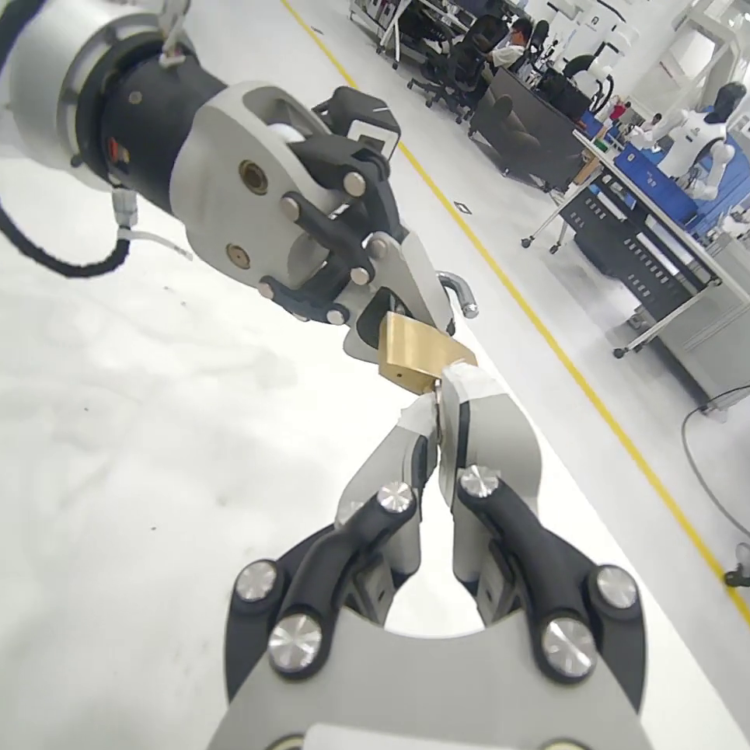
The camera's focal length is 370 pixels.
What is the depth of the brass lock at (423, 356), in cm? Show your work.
Physical span ≈ 2.9 cm
Edges: (407, 389), (437, 329)
Span in the image = √((437 − 407)² + (389 − 329)²) = 67 px
Distance from the camera = focal length × physical span ÷ span in the image = 370 × 2.9 ÷ 67 = 16.0 cm
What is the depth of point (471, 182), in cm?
316.8
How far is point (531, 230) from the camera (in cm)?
317.7
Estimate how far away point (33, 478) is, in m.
0.22
